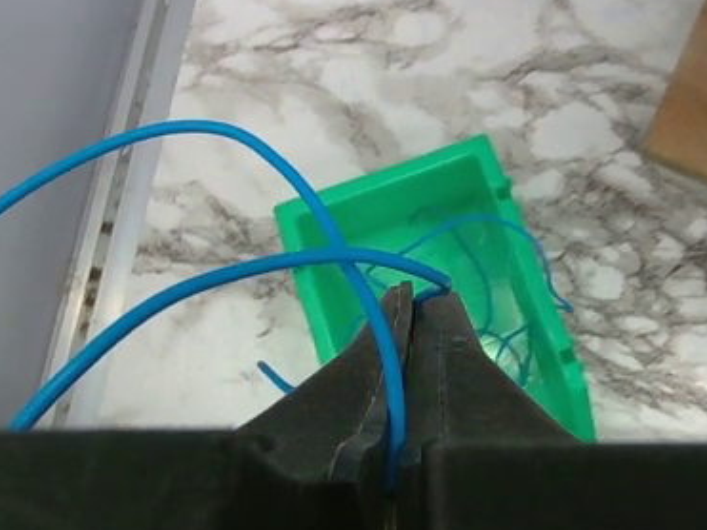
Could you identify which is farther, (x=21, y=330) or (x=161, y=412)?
(x=21, y=330)

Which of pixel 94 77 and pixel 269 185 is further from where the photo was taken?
pixel 94 77

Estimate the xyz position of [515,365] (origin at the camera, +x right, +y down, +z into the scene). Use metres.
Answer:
(0.096, 0.059, 0.436)

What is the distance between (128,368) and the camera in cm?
47.6

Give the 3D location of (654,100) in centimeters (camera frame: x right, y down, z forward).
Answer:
(19.4, -10.6, 45.6)

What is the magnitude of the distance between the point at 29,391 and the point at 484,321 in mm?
297

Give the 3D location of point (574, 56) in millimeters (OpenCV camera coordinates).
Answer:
(145, -138, 471)

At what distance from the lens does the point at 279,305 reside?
1.538 ft

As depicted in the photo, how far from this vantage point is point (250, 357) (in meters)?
0.47

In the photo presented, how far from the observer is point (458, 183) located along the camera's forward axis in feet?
1.40

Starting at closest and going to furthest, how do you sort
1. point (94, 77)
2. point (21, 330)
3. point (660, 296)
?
point (660, 296) < point (21, 330) < point (94, 77)

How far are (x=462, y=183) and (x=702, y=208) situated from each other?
0.15m

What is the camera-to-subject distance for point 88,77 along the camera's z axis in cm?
52.7

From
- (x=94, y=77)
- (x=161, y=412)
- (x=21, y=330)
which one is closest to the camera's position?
(x=161, y=412)

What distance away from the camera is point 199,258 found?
1.584 feet

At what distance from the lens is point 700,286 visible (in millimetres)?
430

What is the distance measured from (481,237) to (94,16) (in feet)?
1.00

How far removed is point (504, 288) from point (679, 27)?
0.700 ft

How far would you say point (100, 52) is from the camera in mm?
537

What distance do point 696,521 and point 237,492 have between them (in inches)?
0.80

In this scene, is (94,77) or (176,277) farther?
(94,77)

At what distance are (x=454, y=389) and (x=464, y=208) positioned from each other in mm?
374

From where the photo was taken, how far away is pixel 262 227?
48.0cm
